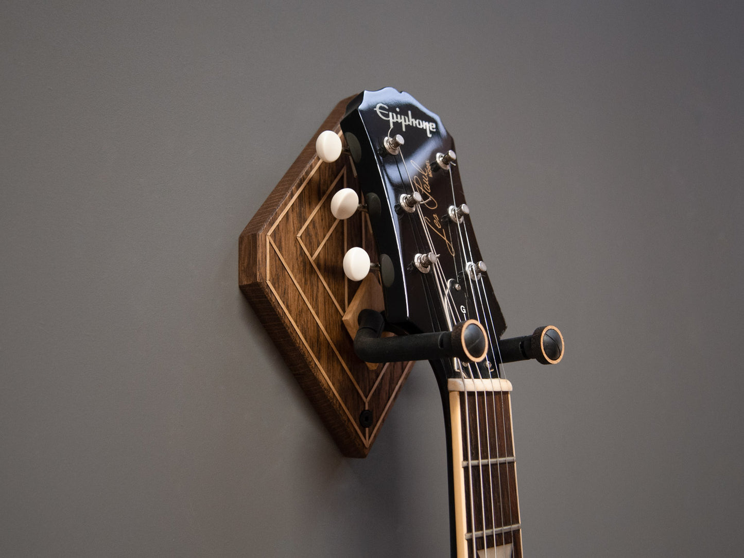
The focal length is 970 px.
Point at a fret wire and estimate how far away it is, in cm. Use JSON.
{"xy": [495, 531], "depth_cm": 47.7}
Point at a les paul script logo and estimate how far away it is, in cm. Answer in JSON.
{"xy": [429, 202], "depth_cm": 51.4}
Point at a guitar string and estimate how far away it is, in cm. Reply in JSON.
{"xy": [478, 368], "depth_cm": 49.8}
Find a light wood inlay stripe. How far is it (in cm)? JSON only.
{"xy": [315, 359], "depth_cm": 49.4}
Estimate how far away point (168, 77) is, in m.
0.481
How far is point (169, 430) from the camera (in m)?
0.456
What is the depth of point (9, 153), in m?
0.426
